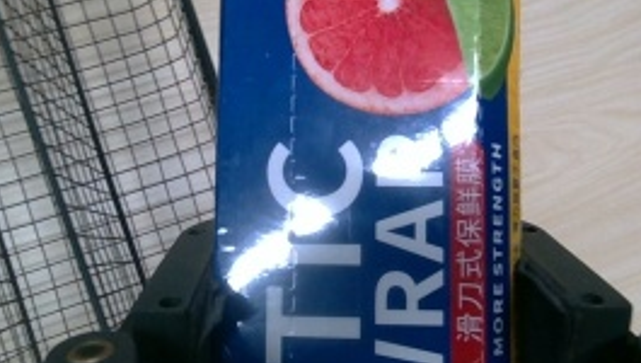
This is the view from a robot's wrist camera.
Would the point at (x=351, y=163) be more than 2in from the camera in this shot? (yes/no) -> yes
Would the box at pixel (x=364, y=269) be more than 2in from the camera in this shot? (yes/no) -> yes
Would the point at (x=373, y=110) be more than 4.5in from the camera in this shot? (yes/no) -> no
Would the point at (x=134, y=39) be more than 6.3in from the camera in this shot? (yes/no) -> yes
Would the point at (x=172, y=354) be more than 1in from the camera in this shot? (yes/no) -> yes
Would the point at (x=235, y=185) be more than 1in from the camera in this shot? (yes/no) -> yes
